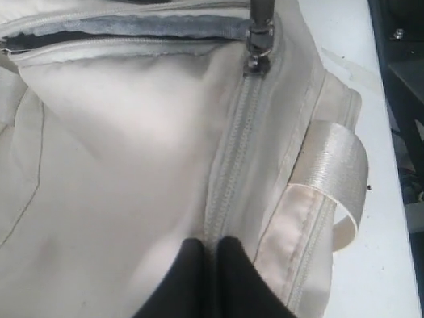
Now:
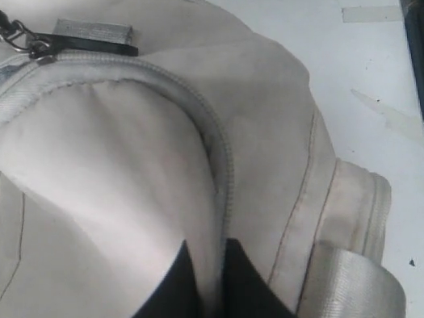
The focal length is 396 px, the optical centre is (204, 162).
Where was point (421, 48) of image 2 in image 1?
[380, 12]
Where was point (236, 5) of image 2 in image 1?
out of view
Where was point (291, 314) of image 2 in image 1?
on the gripper
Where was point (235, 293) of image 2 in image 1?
on the gripper
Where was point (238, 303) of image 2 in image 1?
on the gripper
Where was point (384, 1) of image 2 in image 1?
out of view
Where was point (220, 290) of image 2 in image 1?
on the gripper
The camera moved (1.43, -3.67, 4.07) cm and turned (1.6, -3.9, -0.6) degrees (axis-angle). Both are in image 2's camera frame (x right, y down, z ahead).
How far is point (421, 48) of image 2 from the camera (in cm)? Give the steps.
In image 1: (380, 12)
Lens distortion: small
With the camera's turn undone = (380, 12) rotated by (-1.6, 3.9, 0.6) degrees = (413, 22)
Parallax in y = 22 − 48 = -26 px
Pixels from centre = 22 − 162 = -140 px
Depth = (focal length × move down − pixels from centre × move ahead) / parallax = (396 × (-3.67) − (-140) × 4.07) / (-26) = (-1453.32 − (-569.8)) / (-26) = -883.52 / (-26) = 34.0 cm
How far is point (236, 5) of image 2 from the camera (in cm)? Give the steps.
In image 1: out of view, so can't triangulate
Depth ≈ 40.7 cm
